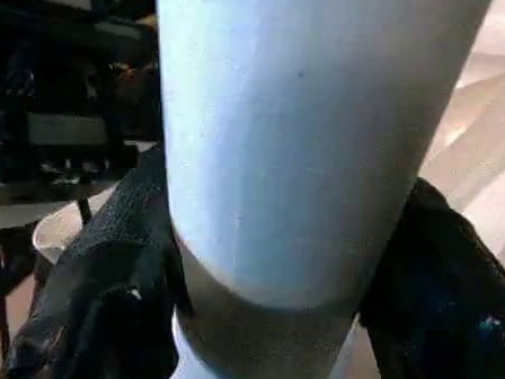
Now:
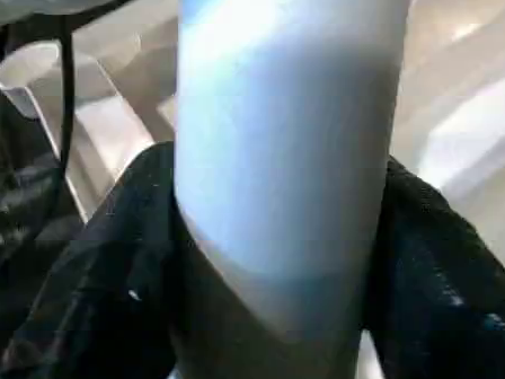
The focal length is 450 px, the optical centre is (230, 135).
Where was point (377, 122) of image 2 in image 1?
on the gripper
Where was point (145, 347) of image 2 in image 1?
on the gripper
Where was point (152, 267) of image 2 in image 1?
on the gripper
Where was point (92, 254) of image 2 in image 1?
on the gripper
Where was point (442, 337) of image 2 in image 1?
on the gripper
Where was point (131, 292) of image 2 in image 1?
on the gripper
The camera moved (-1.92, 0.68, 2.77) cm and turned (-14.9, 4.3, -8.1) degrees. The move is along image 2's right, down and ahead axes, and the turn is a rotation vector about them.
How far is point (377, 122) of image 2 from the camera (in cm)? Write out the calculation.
Match in image 1: it moves with the camera, so can't triangulate
Depth by eye ≈ 6.8 cm
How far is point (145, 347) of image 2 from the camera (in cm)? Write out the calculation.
Match in image 1: it moves with the camera, so can't triangulate
Depth by eye ≈ 6.6 cm
